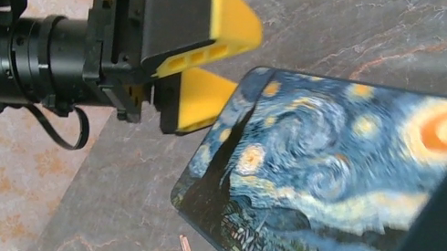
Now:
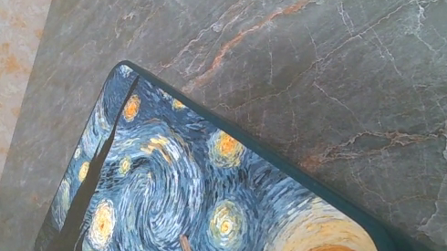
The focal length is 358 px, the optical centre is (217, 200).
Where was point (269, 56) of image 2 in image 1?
[405, 80]
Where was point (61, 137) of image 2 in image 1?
hidden
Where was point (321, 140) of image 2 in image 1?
hidden
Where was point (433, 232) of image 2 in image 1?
out of view
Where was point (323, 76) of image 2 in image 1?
out of view
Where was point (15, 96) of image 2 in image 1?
hidden
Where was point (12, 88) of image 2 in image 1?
hidden
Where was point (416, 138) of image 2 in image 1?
out of view
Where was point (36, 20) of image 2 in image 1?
hidden
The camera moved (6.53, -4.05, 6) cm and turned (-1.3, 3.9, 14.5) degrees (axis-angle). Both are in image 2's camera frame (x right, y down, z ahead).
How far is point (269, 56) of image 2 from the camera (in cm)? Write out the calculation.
Same point in image 1: (405, 80)
Lens distortion: small
With the camera's turn undone = (405, 80) rotated by (1.3, -3.9, -14.5) degrees = (341, 35)
Shift in x = 341 - 269 = 72 px
Pixels from centre = 341 - 217 = 124 px
Depth = (focal length * move right - pixels from centre * move ahead) / shift = (358 * 6.53 - 124 * 6) / 72 = (2337.74 - 744) / 72 = 1593.74 / 72 = 22.1 cm
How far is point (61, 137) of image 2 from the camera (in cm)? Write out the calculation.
Same point in image 1: hidden, so can't triangulate
Depth: about 41.7 cm
